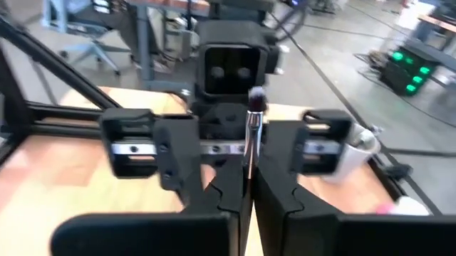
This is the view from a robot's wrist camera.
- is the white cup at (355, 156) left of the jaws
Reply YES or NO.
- NO.
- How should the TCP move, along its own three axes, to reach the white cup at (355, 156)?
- 21.4 cm right; 13.6 cm down; 26.5 cm forward.
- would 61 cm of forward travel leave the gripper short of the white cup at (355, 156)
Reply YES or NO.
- NO.
